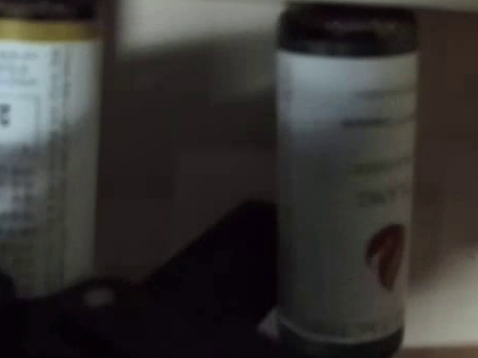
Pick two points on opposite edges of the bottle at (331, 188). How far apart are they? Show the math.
Real size ≈ 2.4 cm
Edge pixels: (278, 187), (412, 192)
Size in the image = sqrt((412 - 278)^2 + (192 - 187)^2) = 134 px
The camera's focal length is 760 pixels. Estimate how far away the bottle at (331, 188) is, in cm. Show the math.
Depth = focal length * real size / size in the image = 760 * 2.4 / 134 = 13.6 cm
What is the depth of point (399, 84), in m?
0.13
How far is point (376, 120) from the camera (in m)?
0.13
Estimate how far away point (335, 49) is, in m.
0.13
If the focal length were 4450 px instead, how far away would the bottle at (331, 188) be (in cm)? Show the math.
Depth = focal length * real size / size in the image = 4450 * 2.4 / 134 = 79.7 cm
